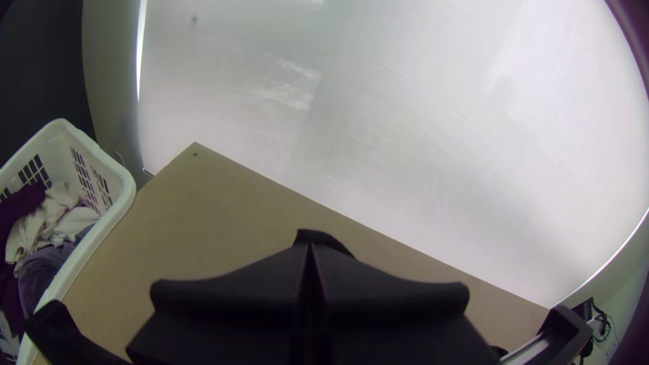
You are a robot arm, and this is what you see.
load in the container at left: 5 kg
- How far away from the viewer does the point at 186,158 sit in metres?
- 0.342 m
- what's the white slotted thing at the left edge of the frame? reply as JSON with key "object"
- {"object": "laundry basket"}
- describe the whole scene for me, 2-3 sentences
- A wrist or gripper camera looks over a plain tan surface with a large pale, slightly shiny panel behind it. A white plastic basket holding dark purple and off-white fabric sits at the left, and some dark cables are at the lower right. The dark gripper fills the bottom center of the view.
- Looking at this photo, what's the depth of the point at 320,32 in metres?
- 0.309 m
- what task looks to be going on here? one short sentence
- Probably handling laundry, though nothing visible is clearly being gripped, so I can't be sure.
- how about the white laundry basket at 122,197, is it farther than 0.5 m from the camera
True or false?
- False
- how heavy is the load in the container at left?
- 5 kg
